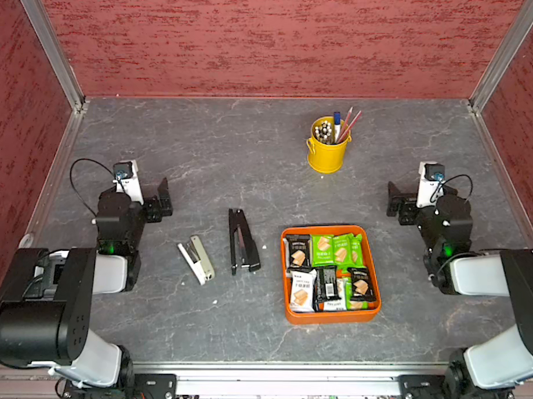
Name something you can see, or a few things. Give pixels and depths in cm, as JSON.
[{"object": "black stapler", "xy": [245, 252], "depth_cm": 91.1}]
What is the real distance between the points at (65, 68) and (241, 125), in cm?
51.0
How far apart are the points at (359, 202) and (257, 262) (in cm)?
29.5
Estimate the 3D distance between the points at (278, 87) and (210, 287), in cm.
60.5
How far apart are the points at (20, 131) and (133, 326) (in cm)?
52.3
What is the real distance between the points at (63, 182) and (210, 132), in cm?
39.5
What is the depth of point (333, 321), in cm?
84.1
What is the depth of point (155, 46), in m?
1.124
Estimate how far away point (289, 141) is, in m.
1.153
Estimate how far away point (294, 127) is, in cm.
117.9
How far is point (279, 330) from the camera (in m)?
0.834
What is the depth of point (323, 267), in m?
0.894
